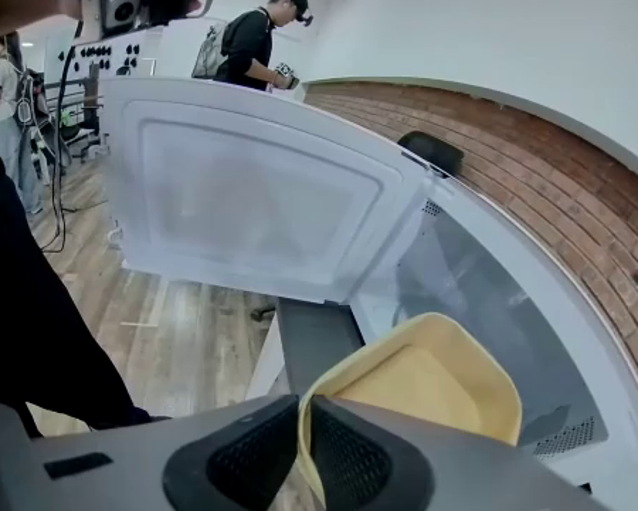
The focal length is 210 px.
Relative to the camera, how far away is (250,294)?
1.18 metres

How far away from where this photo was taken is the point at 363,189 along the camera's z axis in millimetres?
232

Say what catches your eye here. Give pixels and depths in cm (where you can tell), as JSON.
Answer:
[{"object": "open door", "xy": [247, 206], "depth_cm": 22.2}, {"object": "container", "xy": [433, 378]}]

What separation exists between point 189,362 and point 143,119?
935mm

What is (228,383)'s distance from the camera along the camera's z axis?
75.3cm

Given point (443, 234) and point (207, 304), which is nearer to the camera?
point (443, 234)

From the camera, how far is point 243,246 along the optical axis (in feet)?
0.82

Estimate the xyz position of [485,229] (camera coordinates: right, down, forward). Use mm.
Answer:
(152, -28, 169)

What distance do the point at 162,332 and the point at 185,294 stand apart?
10.09 inches

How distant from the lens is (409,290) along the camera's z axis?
0.37 m

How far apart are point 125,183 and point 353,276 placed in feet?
0.99

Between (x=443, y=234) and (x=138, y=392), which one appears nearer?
(x=443, y=234)

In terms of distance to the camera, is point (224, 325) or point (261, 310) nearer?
point (224, 325)

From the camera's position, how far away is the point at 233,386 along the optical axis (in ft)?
2.46

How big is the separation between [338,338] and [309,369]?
0.229 feet

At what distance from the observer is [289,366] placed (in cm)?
25.0

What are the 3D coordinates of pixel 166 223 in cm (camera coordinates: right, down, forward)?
(-16.8, -4.0, 20.7)

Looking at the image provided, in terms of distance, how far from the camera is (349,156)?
206 mm
